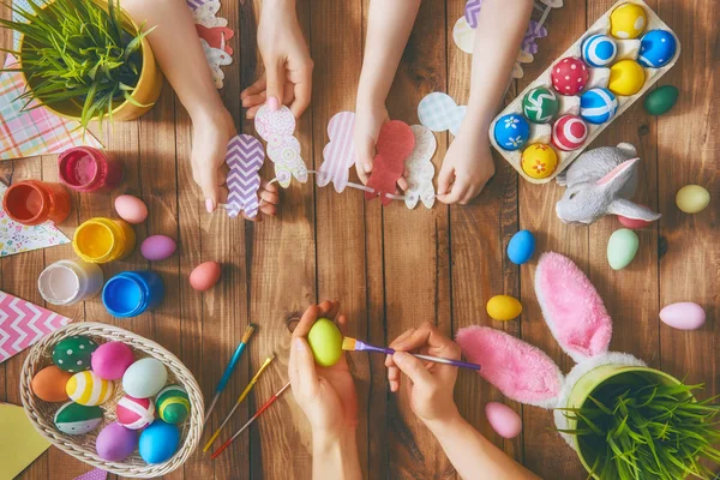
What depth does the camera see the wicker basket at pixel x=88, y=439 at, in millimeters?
815 millimeters
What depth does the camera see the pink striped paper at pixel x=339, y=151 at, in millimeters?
829 millimeters
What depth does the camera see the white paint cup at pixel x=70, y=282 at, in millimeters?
808 millimeters
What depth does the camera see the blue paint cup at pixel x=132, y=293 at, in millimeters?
809 millimeters
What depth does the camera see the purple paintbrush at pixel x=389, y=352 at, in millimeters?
772 millimeters
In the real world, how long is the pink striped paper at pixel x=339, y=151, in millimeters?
95 millimeters
